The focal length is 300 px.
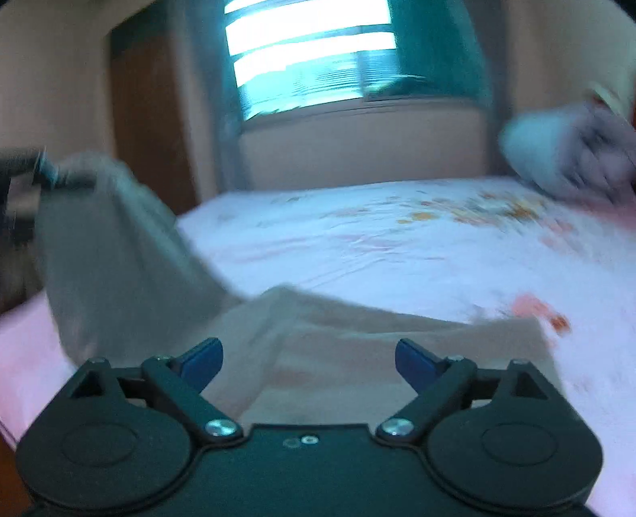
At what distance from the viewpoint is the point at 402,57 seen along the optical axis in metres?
1.599

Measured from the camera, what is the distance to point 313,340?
0.911 feet

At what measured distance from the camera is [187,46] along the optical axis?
1.606 meters

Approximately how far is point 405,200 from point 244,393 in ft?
2.504

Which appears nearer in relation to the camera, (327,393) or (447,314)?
(327,393)

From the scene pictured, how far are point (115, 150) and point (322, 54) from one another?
1.829 metres

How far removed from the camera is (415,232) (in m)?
0.563

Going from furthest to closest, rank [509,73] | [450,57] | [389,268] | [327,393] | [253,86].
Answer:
[253,86], [450,57], [509,73], [389,268], [327,393]

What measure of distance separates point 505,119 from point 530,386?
6.241 feet

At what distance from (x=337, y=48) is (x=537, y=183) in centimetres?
150.9

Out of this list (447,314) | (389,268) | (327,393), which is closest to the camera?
(327,393)

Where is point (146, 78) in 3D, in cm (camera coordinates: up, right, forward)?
(141.5, -131.6, 174.4)

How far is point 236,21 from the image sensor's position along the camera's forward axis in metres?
1.511

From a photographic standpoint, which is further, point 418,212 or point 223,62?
point 223,62

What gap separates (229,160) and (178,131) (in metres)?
0.567

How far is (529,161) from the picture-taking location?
0.865 metres

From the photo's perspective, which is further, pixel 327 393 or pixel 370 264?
pixel 370 264

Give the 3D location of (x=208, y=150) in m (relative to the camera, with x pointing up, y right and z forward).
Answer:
(0.748, -0.749, 1.879)

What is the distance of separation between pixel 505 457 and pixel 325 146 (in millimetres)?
1861

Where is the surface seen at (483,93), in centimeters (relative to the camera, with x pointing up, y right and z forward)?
(102.5, 101.3, 143.8)

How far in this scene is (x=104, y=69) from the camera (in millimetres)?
1718

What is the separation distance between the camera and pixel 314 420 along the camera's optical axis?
185mm

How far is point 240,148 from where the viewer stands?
1831mm
